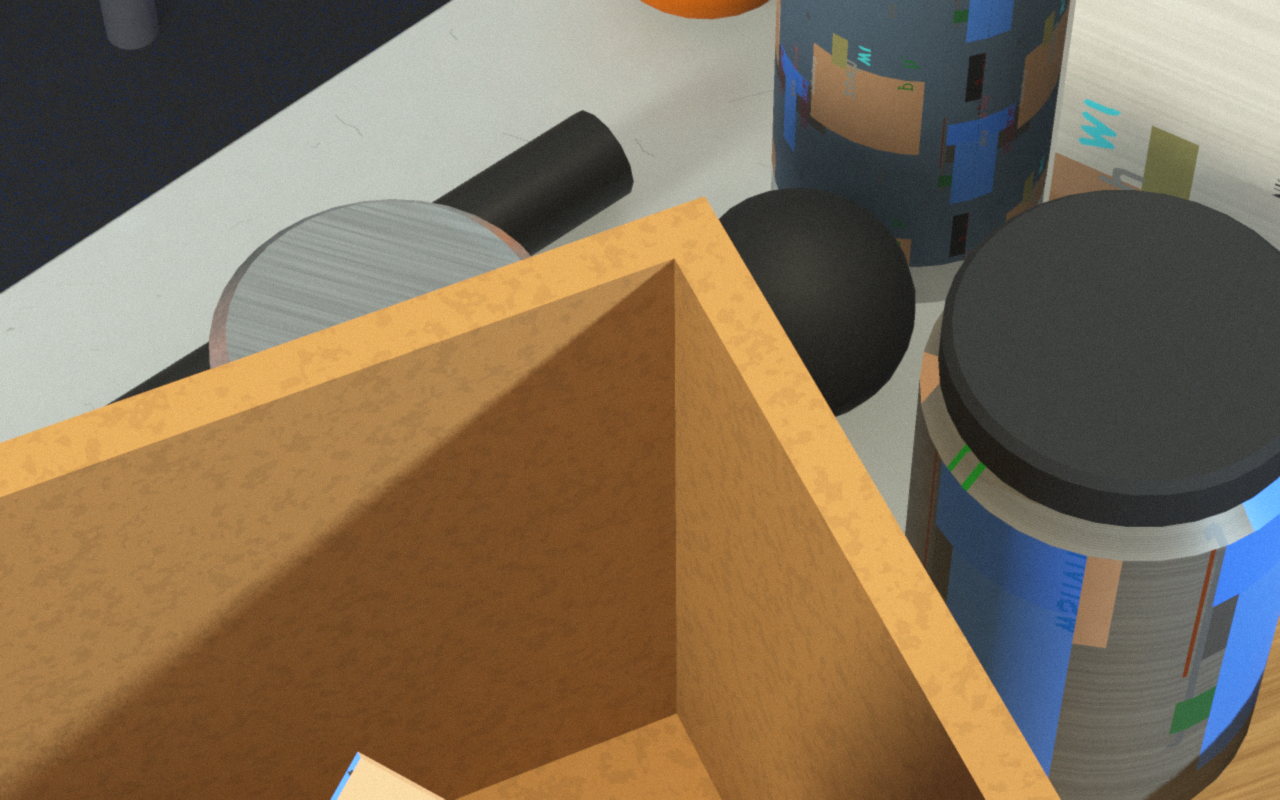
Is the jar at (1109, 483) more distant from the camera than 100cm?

no

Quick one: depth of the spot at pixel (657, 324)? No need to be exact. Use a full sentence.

From where the picture was taken, the spot at pixel (657, 324) is about 64cm away.

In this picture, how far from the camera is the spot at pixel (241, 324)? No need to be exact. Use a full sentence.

Along the camera's viewing axis, the spot at pixel (241, 324) is 70cm out.

